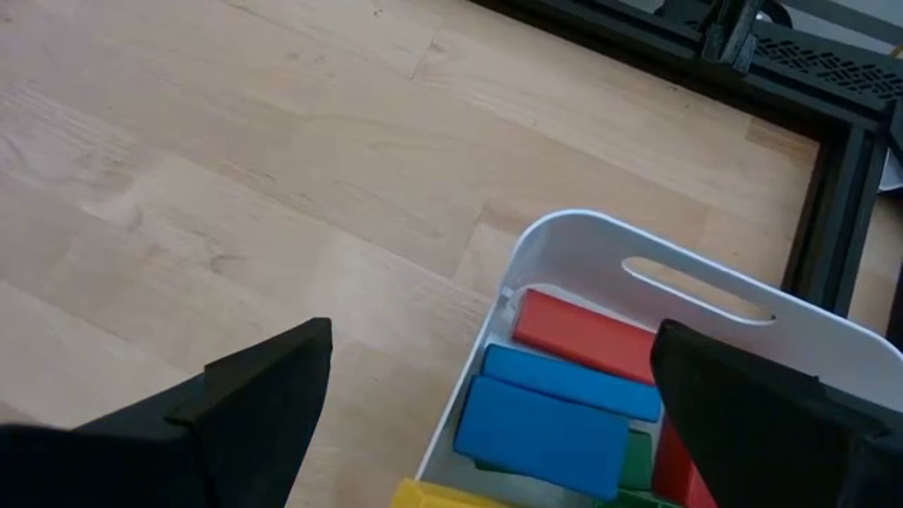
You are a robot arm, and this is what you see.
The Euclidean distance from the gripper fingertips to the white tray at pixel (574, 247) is 3.1 inches.
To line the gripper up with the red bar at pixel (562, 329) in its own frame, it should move 1.5 inches right and 1.9 inches down.
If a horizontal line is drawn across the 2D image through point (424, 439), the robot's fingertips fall above it.
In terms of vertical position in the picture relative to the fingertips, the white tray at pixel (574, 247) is further up.
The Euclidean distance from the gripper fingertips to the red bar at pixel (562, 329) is 4.2 inches.
